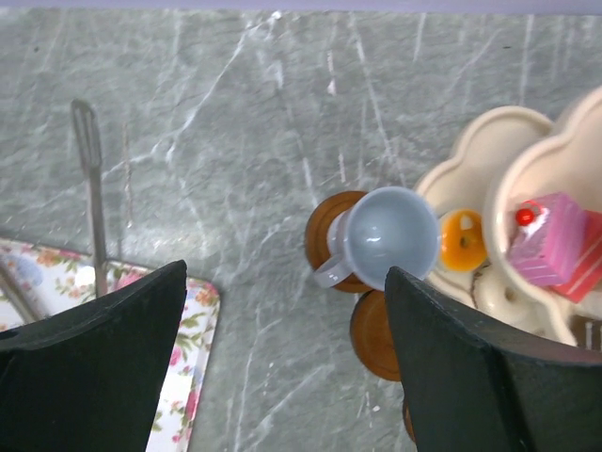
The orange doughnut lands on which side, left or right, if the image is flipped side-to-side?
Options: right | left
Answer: left
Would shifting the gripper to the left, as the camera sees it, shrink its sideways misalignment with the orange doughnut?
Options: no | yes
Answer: no
